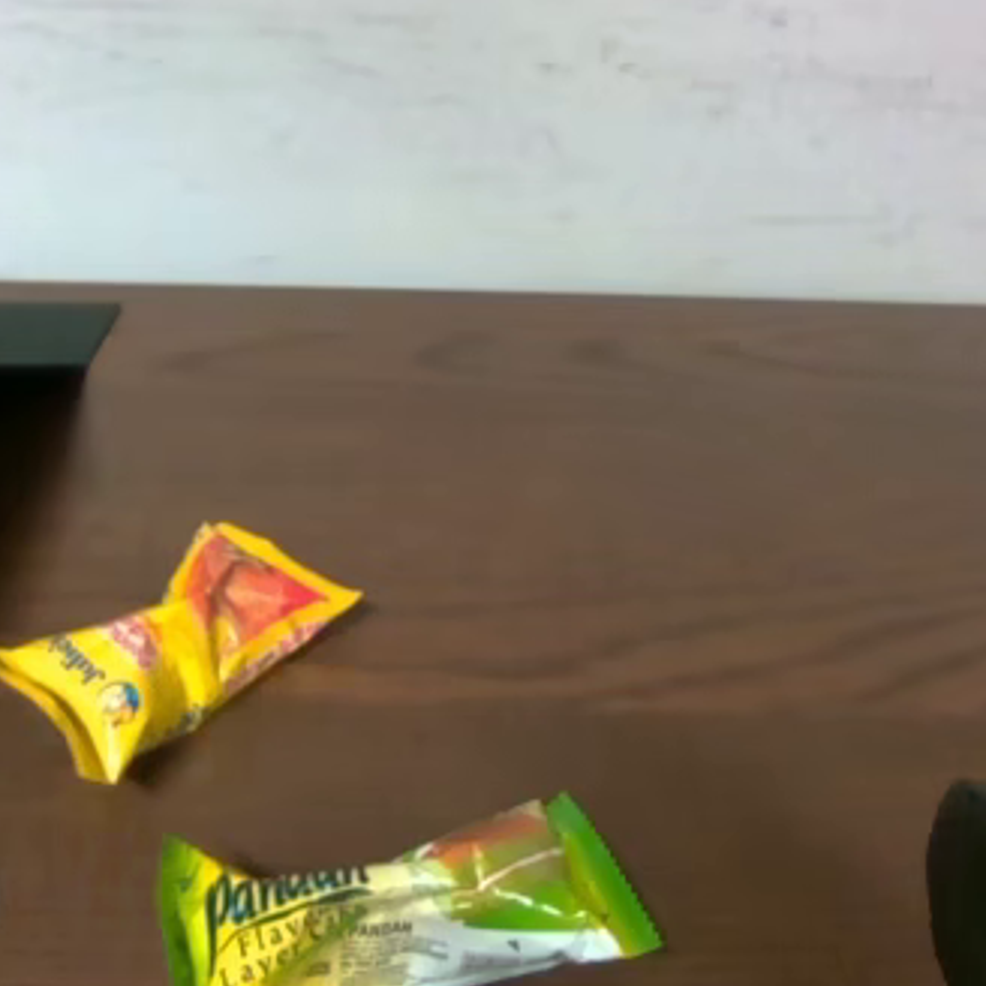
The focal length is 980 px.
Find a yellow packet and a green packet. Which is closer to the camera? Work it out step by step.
Yellow packet: at (127, 677), depth ~ 28.9 cm
Green packet: at (314, 954), depth ~ 23.0 cm
Comparison: 23.0 < 28.9
Closer: green packet
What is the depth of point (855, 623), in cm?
36.4
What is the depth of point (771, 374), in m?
0.527
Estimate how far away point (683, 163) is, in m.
0.575
